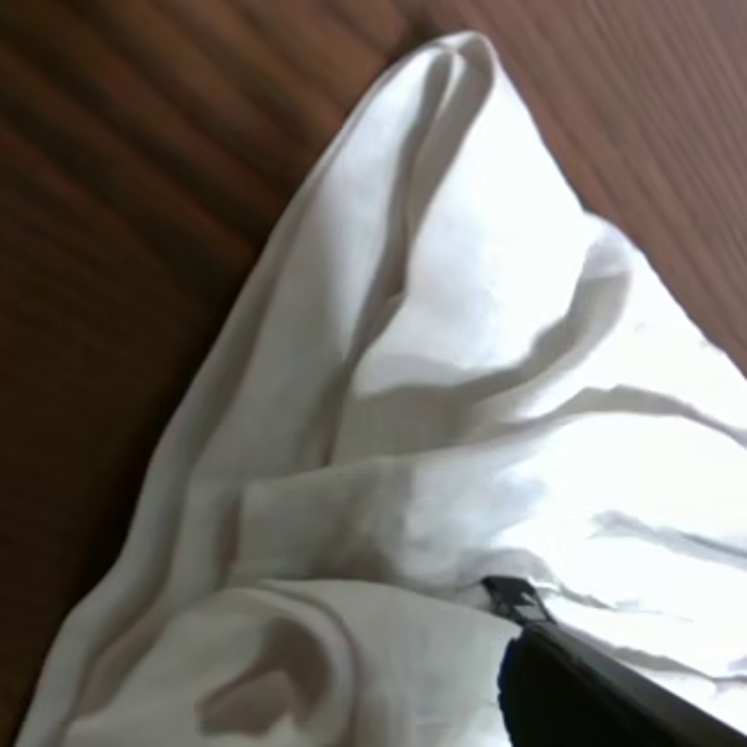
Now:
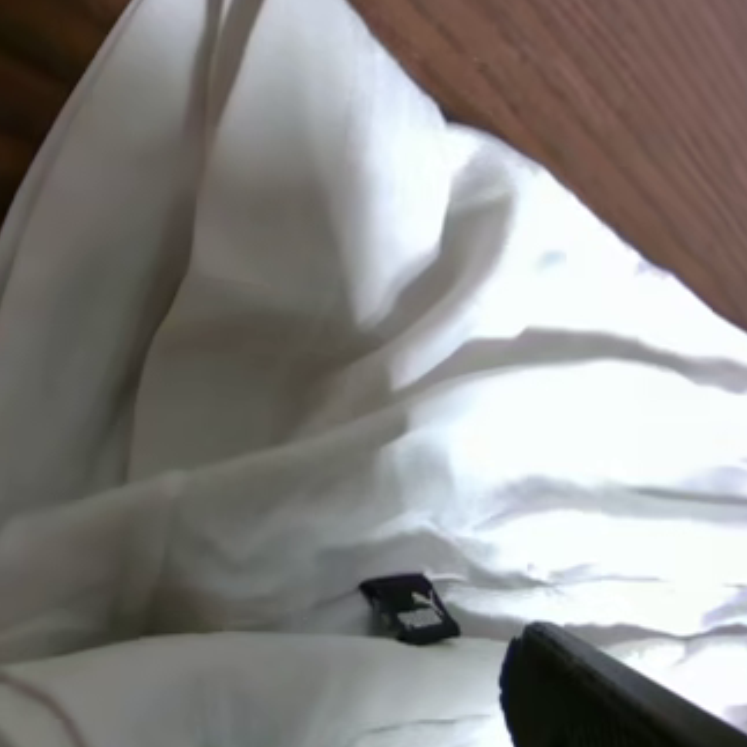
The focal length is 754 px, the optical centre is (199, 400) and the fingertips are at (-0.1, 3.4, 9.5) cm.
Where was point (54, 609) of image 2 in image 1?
[287, 552]
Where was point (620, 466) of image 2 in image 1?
[676, 512]
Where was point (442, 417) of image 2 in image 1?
[558, 446]
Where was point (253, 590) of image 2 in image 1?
[418, 566]
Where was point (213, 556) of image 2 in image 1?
[401, 530]
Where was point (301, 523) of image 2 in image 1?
[456, 516]
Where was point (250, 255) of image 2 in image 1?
[442, 298]
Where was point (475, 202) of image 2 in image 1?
[597, 275]
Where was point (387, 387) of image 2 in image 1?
[523, 415]
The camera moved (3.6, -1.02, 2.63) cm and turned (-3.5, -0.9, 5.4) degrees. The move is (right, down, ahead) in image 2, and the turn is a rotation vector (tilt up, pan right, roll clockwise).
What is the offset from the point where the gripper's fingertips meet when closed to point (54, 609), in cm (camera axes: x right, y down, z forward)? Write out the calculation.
Match in image 1: (287, 552)
Lens distortion: small
Corrected for the turn = (287, 552) rotated by (3.5, 0.9, -5.4) degrees = (310, 496)
Parallax in x = 310 - 54 = 256 px
Pixels from centre = 310 - 199 = 111 px
Depth = (focal length · move right - pixels from centre · move ahead) / parallax = (754 · 3.6 - 111 · 2.63) / 256 = (2714.4 - 291.93) / 256 = 2422.47 / 256 = 9.5 cm
Right of the camera = (x - centre x) · depth / focal length = (54 - 199) · 9.5 / 754 = -1.8 cm
Down from the camera = (y - centre y) · depth / focal length = (609 - 400) · 9.5 / 754 = 2.6 cm
Offset = (right, down, depth) - fingertips = (-1.8, 2.6, 9.5) - (-0.1, 3.4, 9.5) = (-1.7, -0.8, 0.0) cm
Would the fingertips close on that exact spot? yes
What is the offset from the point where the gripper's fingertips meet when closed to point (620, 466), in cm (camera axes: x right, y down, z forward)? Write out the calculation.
Match in image 1: (676, 512)
Lens distortion: small
Corrected for the turn = (676, 512) rotated by (3.5, 0.9, -5.4) degrees = (696, 420)
Parallax in x = 696 - 620 = 76 px
Pixels from centre = 696 - 199 = 497 px
Depth = (focal length · move right - pixels from centre · move ahead) / parallax = (754 · 3.6 - 497 · 2.63) / 76 = (2714.4 - 1307.11) / 76 = 1407.29 / 76 = 18.5 cm
Right of the camera = (x - centre x) · depth / focal length = (620 - 199) · 18.5 / 754 = 10.3 cm
Down from the camera = (y - centre y) · depth / focal length = (466 - 400) · 18.5 / 754 = 1.6 cm
Offset = (right, down, depth) - fingertips = (10.3, 1.6, 18.5) - (-0.1, 3.4, 9.5) = (10.4, -1.8, 9.0) cm
Would the fingertips close on that exact spot? no
